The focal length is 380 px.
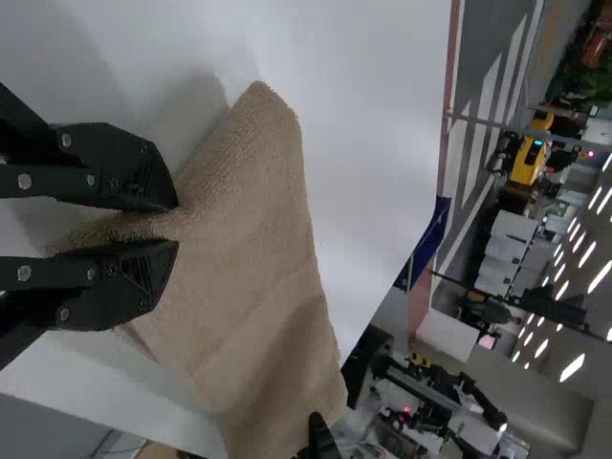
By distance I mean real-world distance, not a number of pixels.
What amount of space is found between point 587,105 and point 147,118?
36.396 ft

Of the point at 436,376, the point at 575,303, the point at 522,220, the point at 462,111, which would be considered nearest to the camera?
the point at 436,376

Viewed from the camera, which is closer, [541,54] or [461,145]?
[461,145]

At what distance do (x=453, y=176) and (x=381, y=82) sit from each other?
452.4 cm

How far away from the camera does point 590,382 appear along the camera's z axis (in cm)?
566.6

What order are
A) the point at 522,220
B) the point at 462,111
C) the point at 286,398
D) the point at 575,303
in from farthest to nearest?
1. the point at 522,220
2. the point at 575,303
3. the point at 462,111
4. the point at 286,398

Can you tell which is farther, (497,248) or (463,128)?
(497,248)

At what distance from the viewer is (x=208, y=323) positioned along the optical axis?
0.974 ft

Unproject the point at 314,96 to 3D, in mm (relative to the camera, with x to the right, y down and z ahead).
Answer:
(8, -116, 334)

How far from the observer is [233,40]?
244 millimetres

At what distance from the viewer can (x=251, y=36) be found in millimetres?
255

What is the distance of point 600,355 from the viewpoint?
5.762m

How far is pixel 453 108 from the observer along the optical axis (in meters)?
3.519

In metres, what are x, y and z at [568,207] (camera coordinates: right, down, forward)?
(5.943, -0.425, 8.398)

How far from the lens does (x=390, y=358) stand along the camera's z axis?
3.312 metres

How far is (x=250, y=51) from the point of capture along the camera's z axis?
0.847ft

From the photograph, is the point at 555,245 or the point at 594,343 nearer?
the point at 594,343

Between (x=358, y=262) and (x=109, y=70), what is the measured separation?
43.9 cm

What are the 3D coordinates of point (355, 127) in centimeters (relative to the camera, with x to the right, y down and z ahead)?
(5.5, -10.9, 41.5)

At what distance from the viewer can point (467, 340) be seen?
6.162 m

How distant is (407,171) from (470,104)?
12.834 ft

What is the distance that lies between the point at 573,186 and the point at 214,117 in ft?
33.418

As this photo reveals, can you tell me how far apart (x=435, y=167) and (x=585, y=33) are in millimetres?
10817
